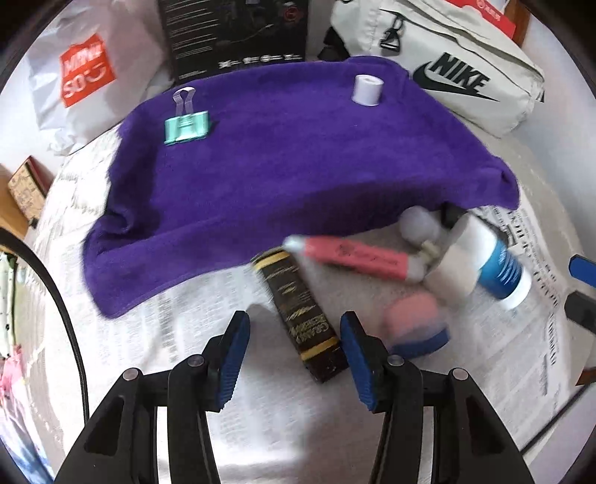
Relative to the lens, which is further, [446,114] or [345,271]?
[446,114]

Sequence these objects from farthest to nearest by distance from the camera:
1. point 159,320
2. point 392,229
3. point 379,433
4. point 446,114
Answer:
point 446,114, point 392,229, point 159,320, point 379,433

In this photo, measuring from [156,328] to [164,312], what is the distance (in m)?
0.012

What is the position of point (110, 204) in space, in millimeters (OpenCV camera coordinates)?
(-129, -38, 119)

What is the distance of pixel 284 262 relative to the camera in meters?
0.129

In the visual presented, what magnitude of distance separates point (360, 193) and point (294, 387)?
0.361ft

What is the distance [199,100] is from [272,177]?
147 millimetres

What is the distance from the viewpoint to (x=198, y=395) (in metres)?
0.060

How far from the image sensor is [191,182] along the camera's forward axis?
0.159 m

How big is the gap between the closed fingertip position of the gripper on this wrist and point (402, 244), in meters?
0.088

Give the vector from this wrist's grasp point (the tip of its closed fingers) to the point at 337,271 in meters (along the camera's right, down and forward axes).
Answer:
(0.026, -0.027, 0.007)

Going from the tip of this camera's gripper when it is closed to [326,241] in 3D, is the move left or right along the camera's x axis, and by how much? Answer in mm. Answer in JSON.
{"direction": "right", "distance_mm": 19}

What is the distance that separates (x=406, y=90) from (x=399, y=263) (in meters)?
0.240

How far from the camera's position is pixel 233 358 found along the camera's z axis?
0.281 feet

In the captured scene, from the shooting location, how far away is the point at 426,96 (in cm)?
18.6

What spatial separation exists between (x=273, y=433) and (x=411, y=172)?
8.32 inches

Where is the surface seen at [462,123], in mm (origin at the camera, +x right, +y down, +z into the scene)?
(179, -144, 162)

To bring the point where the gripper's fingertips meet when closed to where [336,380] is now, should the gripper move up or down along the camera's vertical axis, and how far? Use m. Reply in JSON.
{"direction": "down", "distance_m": 0.031}

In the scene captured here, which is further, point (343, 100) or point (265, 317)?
point (343, 100)

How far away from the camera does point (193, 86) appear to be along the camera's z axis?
180mm

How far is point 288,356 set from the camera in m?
0.117

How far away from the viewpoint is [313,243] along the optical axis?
0.130 metres

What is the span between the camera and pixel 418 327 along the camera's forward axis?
0.352 ft

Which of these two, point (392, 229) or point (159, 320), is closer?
point (159, 320)

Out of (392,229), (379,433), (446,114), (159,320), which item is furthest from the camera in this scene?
(446,114)

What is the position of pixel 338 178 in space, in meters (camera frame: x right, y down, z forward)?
(0.032, -0.060, 0.160)
